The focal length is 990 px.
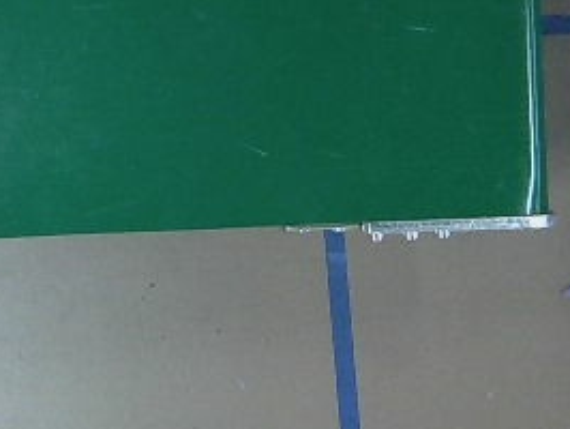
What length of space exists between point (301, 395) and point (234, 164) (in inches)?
5.76

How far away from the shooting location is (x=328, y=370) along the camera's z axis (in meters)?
0.518

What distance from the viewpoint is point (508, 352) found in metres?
0.524

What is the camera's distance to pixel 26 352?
1.653ft

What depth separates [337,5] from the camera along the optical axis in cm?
42.1

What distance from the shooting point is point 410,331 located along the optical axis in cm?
51.8

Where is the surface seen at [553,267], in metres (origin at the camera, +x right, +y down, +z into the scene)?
(0.133, 0.025, 0.518)

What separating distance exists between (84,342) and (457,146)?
0.691 ft

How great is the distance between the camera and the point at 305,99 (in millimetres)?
427

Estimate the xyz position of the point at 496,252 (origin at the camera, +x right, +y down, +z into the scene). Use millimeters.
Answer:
(104, 18, 514)

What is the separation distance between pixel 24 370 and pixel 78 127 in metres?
0.149

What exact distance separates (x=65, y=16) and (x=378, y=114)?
14.1 cm

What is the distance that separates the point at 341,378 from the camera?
1.702 ft

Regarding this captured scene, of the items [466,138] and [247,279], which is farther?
[247,279]

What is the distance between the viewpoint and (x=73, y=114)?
42.1cm

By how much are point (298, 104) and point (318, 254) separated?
0.343 feet

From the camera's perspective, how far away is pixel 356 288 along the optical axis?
0.512 meters

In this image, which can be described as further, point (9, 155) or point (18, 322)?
point (18, 322)

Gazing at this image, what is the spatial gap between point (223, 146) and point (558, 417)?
0.231m

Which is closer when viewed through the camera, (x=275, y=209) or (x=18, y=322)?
(x=275, y=209)

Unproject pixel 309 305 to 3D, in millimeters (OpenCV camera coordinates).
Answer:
(12, 45, 511)
